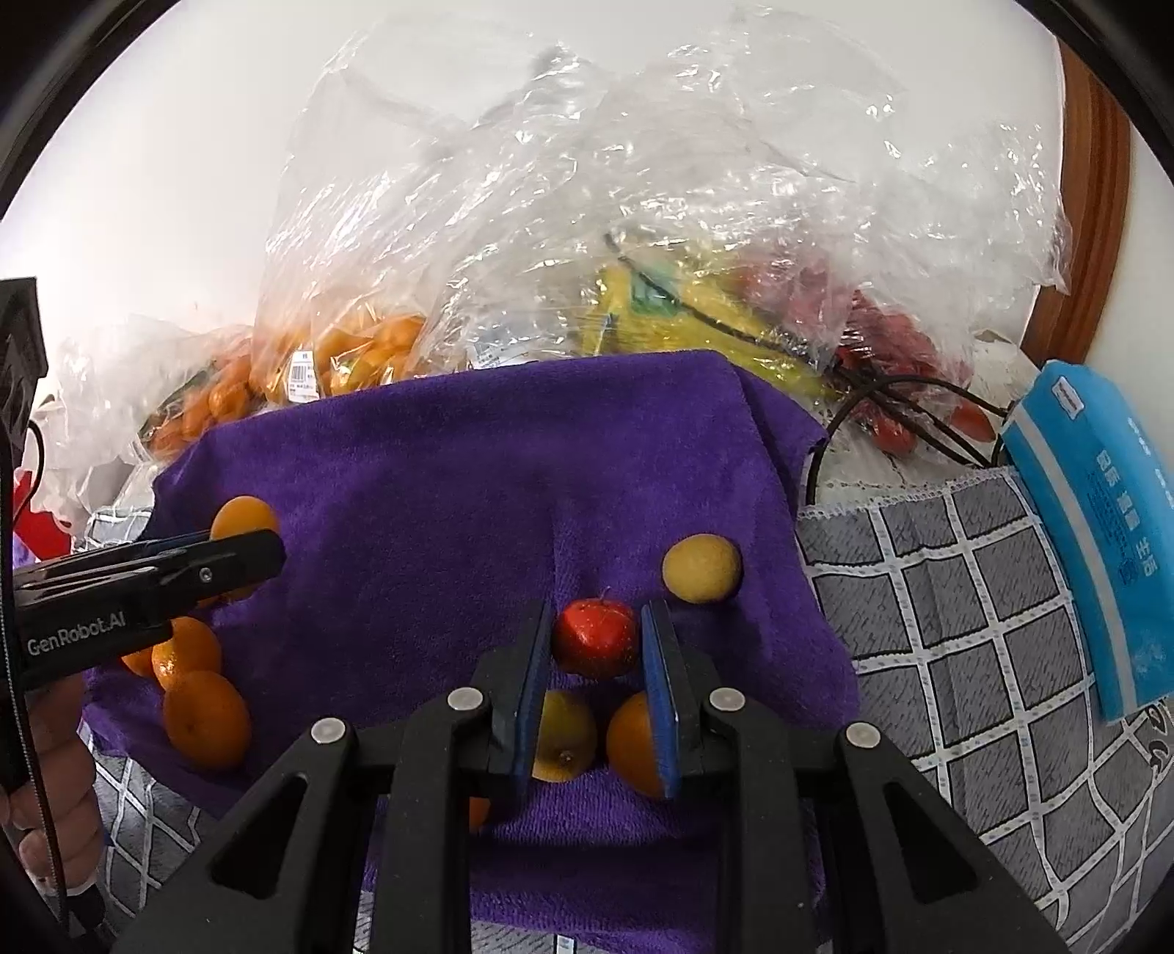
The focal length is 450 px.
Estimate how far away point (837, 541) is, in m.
0.159
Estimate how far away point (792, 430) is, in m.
0.165
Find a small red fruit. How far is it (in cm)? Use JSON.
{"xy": [595, 636], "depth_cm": 11.1}
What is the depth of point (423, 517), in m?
0.192
